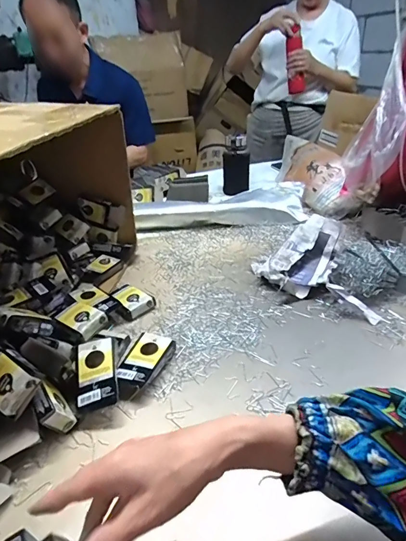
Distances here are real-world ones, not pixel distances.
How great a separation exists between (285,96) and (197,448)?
1.478 meters

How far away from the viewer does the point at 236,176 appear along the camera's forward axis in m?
1.143

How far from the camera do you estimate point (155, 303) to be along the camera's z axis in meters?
0.642

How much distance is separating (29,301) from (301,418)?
0.434 meters

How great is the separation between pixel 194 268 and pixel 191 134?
6.138 feet

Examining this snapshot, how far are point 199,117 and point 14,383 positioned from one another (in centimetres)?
264.9

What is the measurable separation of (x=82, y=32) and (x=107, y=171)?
29.09 inches

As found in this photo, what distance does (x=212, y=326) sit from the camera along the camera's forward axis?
1.935ft

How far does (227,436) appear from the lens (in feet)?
0.869

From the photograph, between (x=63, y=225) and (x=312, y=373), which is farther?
(x=63, y=225)

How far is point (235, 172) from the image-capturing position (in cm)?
113.5

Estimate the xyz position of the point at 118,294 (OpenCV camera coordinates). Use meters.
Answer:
(-0.146, 0.042, 0.632)

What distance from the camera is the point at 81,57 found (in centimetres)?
120.5

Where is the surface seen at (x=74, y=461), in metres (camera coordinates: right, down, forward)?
(-0.143, 0.213, 0.406)

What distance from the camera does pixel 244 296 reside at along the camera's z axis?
660 millimetres

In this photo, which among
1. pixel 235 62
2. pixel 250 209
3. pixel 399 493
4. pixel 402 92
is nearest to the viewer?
pixel 399 493

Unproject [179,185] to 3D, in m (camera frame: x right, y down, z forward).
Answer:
(-0.068, -0.250, 1.067)

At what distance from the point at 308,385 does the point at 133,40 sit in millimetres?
2257

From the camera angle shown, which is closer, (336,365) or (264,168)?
(336,365)

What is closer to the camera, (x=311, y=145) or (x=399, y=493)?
(x=399, y=493)

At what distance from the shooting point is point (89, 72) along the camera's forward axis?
1.265 meters

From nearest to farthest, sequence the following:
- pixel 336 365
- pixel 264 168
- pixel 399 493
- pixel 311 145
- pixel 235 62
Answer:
pixel 399 493 < pixel 336 365 < pixel 311 145 < pixel 264 168 < pixel 235 62

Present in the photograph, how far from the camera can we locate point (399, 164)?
74.1 centimetres
